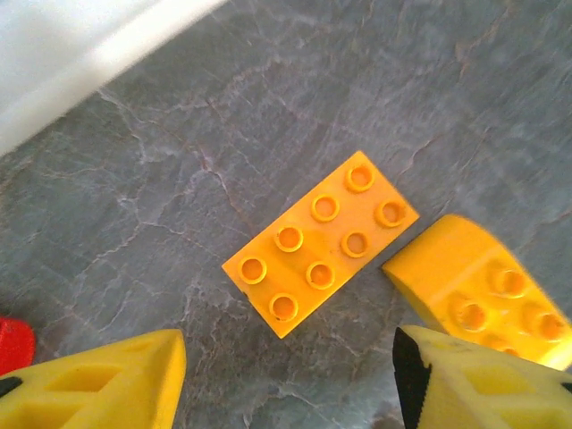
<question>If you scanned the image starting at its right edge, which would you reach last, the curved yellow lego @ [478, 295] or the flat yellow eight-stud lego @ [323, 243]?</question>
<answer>the flat yellow eight-stud lego</answer>
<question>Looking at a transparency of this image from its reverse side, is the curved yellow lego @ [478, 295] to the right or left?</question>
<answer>left</answer>
